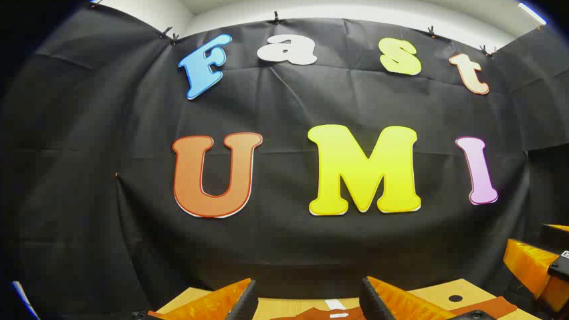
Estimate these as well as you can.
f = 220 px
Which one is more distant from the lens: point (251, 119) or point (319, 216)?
point (251, 119)
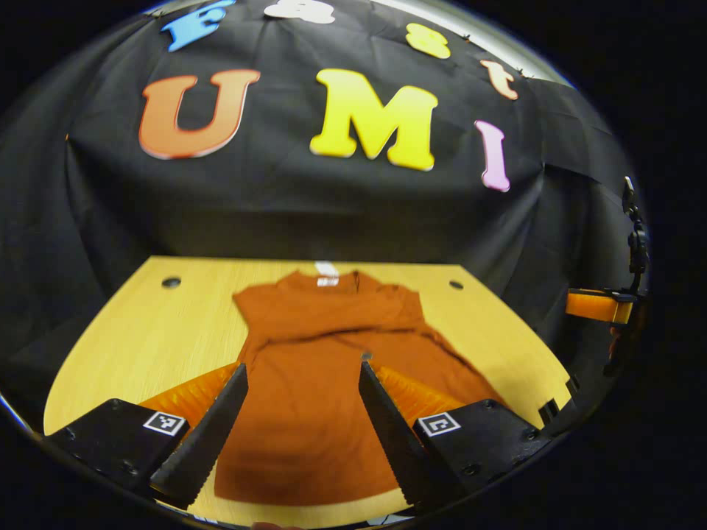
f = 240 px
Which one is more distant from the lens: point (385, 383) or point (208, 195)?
point (208, 195)
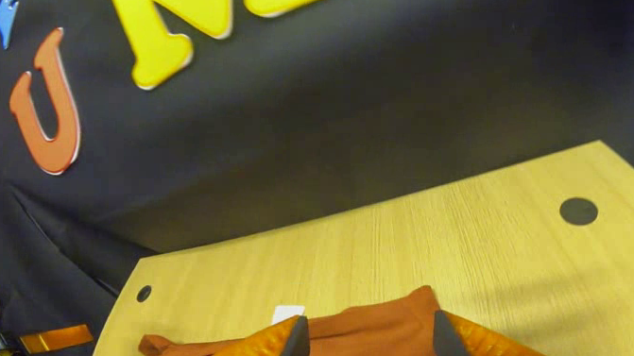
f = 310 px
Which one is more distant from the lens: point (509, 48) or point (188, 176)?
point (188, 176)
